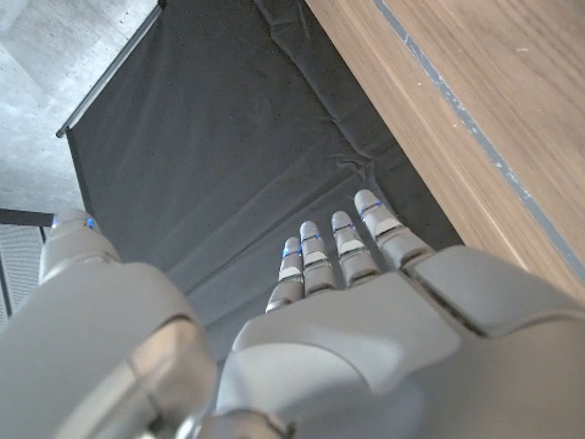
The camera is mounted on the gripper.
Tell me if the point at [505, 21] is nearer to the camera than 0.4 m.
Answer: Yes.
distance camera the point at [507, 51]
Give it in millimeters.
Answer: About 188 mm from the camera.
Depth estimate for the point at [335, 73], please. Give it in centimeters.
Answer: 61.0 cm from the camera.
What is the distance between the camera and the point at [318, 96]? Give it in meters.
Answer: 0.617 m from the camera.
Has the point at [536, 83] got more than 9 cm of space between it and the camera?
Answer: Yes.
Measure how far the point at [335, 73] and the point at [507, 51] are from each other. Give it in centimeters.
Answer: 46.6 cm
